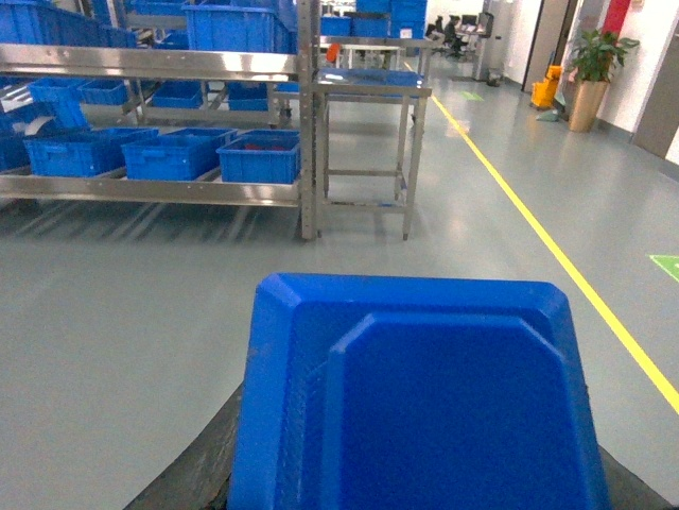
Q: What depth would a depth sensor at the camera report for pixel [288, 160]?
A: 6.5 feet
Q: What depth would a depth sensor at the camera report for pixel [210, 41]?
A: 5.5 feet
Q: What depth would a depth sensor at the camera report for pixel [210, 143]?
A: 7.3 feet
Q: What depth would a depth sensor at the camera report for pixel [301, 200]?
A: 7.1 feet
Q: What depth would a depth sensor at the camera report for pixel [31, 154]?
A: 6.6 feet
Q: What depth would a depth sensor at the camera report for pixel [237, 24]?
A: 5.4 feet
